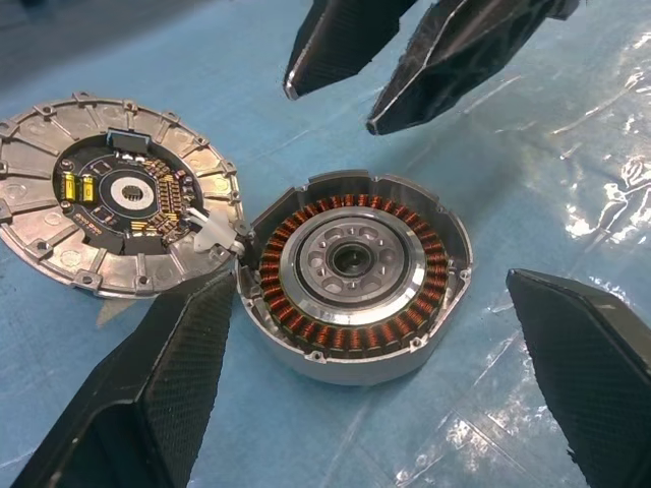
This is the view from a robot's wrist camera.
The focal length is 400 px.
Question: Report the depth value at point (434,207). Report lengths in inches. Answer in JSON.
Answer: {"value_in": 6.9}

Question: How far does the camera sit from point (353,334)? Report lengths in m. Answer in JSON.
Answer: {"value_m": 0.146}

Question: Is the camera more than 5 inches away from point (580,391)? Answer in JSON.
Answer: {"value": false}

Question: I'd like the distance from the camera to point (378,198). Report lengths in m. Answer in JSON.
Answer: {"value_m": 0.187}

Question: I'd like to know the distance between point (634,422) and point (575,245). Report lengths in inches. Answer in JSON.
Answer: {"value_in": 6.3}

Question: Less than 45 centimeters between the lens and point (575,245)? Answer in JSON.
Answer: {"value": true}

